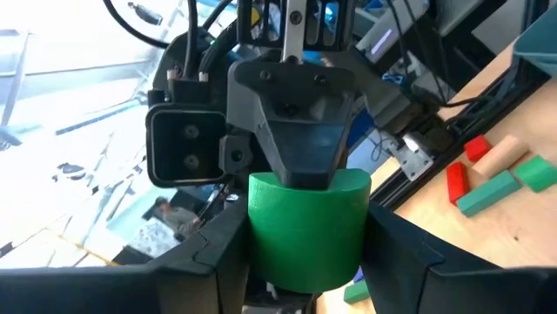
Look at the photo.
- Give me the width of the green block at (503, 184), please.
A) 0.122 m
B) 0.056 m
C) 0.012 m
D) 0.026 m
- D
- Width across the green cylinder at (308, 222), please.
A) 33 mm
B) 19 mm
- A
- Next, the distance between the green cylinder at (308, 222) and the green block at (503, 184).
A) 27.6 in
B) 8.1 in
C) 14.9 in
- C
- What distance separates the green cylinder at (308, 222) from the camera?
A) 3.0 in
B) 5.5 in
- A
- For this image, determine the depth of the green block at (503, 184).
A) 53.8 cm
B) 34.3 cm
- B
